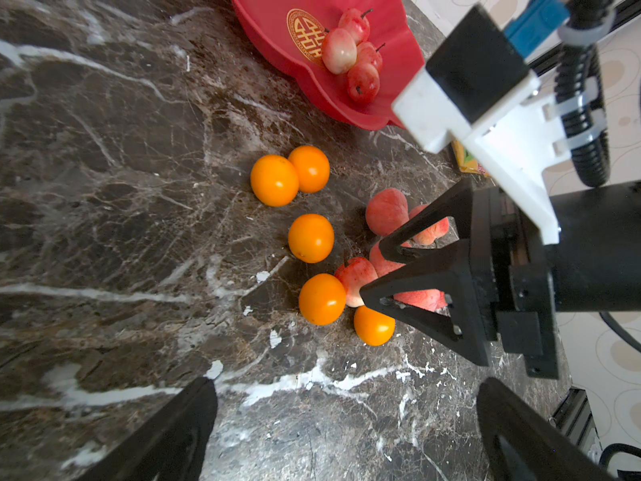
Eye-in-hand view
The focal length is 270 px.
How far past the fingertips, in the pointing direction, is the red fruit bowl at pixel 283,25? Answer: Around 24.8 cm
Is the peach at pixel 385,213 within 5 cm of the gripper's line of approach? True or false? Answer: True
In the camera on the hand, the red fruit bowl is how much up or down from the gripper center line? Answer: 14.2 cm up
If we only count the gripper's forward direction, how far is the peach at pixel 385,213 from the fingertips? Answer: Around 16.0 cm
How much do the fingers need to go left or right to get in line with the red fruit bowl? Answer: 5.7 cm to the left
